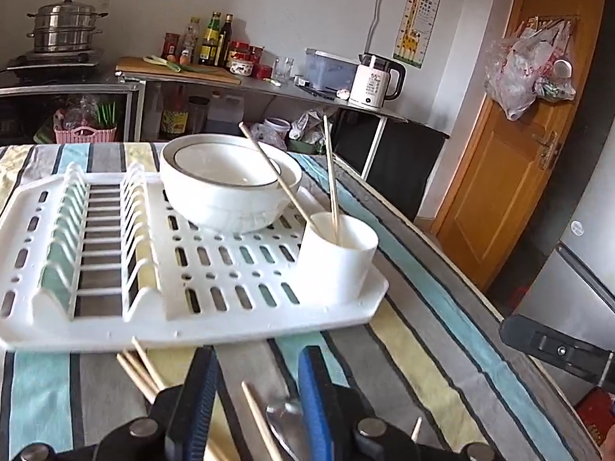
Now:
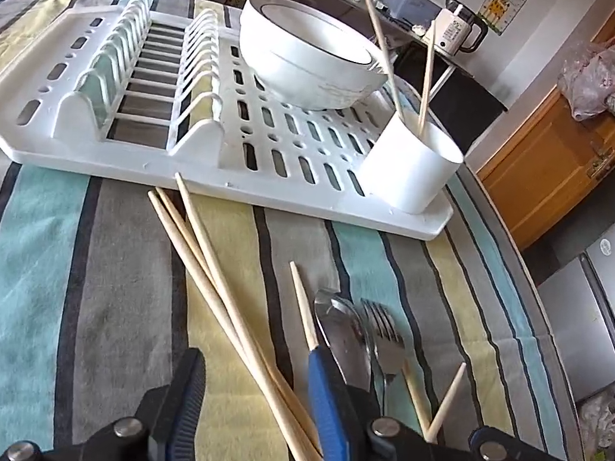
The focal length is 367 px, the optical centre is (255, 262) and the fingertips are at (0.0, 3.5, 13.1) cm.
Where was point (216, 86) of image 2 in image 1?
[152, 250]
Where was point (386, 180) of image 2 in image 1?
[316, 282]
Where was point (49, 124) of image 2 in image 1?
[27, 314]
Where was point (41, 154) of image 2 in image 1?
[27, 342]
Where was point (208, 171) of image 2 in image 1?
[160, 327]
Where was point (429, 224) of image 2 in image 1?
[366, 306]
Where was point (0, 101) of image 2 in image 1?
out of view
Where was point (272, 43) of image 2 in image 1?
[189, 192]
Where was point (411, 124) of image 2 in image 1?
[325, 226]
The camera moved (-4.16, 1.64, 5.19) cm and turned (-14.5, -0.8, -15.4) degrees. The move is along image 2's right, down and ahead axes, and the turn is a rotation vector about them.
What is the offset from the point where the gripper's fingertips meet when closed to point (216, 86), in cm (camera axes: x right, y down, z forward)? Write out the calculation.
In image 1: (152, 250)
Lens distortion: noticeable, but triangulation still works here
Without the rotation = (152, 250) rotated by (14.5, 0.8, 15.4) degrees = (172, 127)
Shift in x = 172 − 216 = -44 px
Pixels from centre = 172 − 255 = -83 px
Depth = (focal length × move right − pixels from centre × move ahead) / shift = (367 × (-4.16) − (-83) × 5.19) / (-44) = (-1526.72 − (-430.77)) / (-44) = -1095.95 / (-44) = 24.9 cm
Right of the camera ≈ -2.9 cm
Down from the camera ≈ -13.0 cm
Offset = (right, down, depth) − fingertips = (-2.9, -13.0, 24.9) − (0.0, 3.5, 13.1) = (-2.9, -16.5, 11.8) cm
Is that point where the fingertips would close? no
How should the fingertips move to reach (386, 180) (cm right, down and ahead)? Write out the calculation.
In image 1: (316, 282)
Lens distortion: too large to triangulate
Depth ≈ 27.1 cm
Right of the camera ≈ 10.3 cm
Down from the camera ≈ -6.5 cm
Offset = (right, down, depth) − fingertips = (10.3, -6.5, 27.1) − (0.0, 3.5, 13.1) = (10.3, -10.0, 14.0) cm
Is that point where the fingertips would close? no
